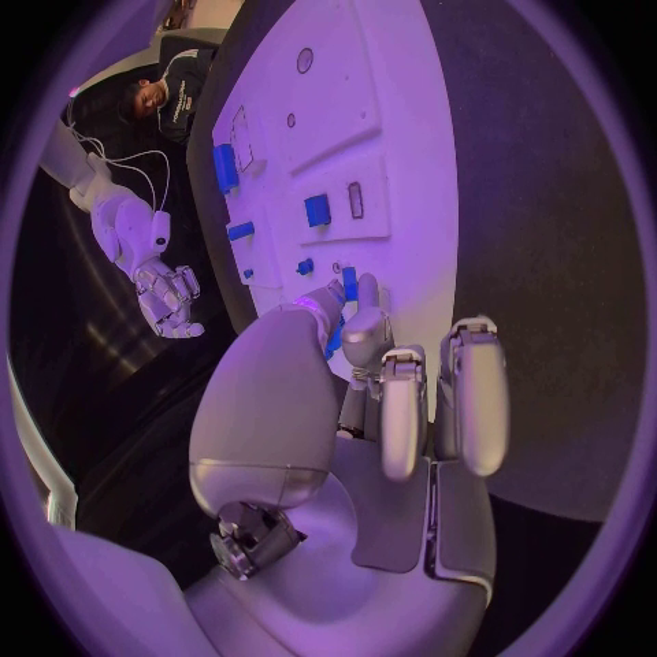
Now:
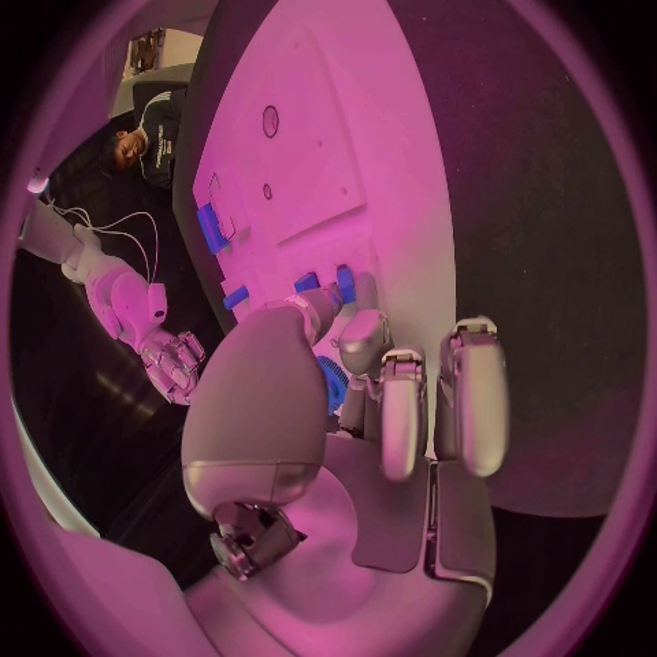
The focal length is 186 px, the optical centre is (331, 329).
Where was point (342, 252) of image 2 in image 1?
[355, 171]
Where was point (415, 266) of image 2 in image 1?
[423, 187]
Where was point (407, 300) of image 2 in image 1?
[414, 223]
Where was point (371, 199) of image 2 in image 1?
[387, 126]
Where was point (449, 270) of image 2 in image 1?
[456, 193]
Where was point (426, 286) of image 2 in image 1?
[433, 208]
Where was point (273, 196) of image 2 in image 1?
[295, 124]
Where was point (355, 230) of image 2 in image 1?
[369, 153]
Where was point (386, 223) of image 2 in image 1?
[399, 148]
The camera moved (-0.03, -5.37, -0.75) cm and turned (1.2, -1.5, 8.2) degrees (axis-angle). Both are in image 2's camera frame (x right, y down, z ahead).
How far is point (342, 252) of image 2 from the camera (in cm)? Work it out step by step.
In image 1: (355, 171)
Lens distortion: too large to triangulate
Estimated depth ~ 13.9 cm
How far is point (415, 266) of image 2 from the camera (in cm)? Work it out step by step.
In image 1: (423, 187)
Lens distortion: too large to triangulate
Estimated depth ~ 11.7 cm
